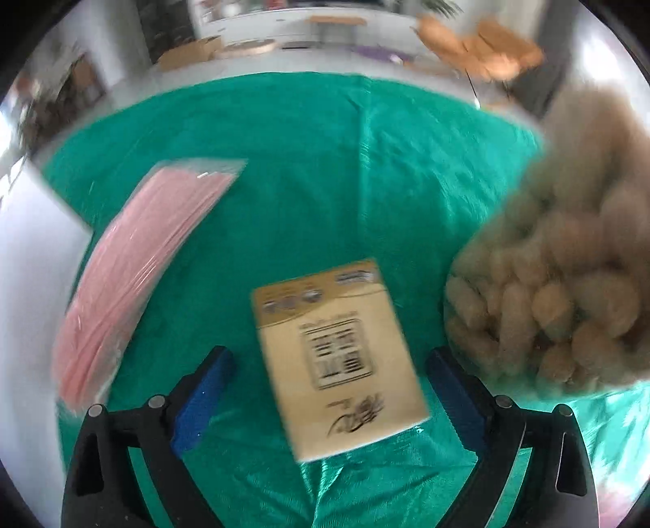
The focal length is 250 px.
- Depth-wise, which is further back, point (376, 312) or point (338, 445)?
= point (376, 312)
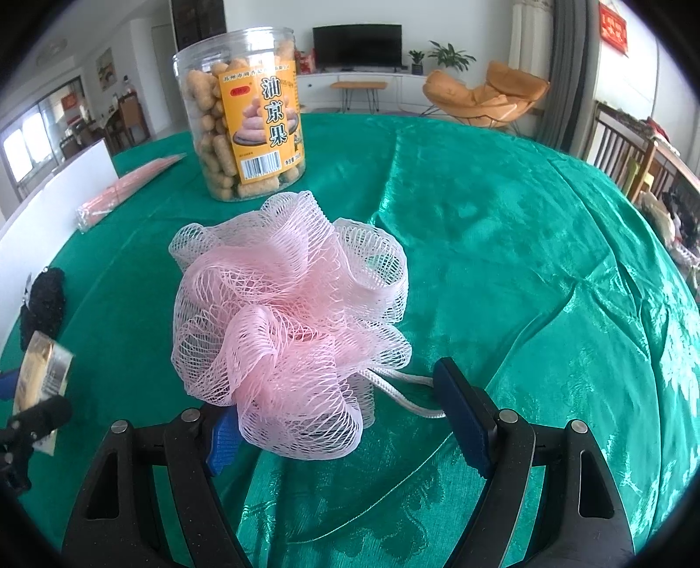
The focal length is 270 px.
- Depth-wise, which is further back, point (211, 171) or point (321, 520)?
= point (211, 171)
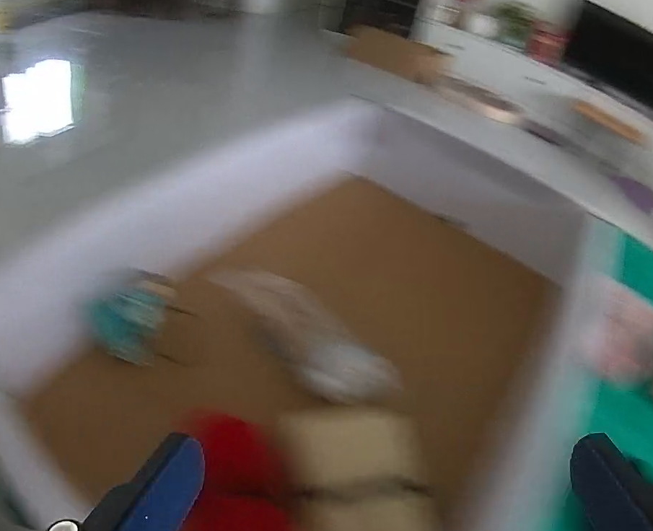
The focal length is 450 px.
- Depth-wise, which is further back, point (270, 389) or point (417, 49)?
= point (417, 49)
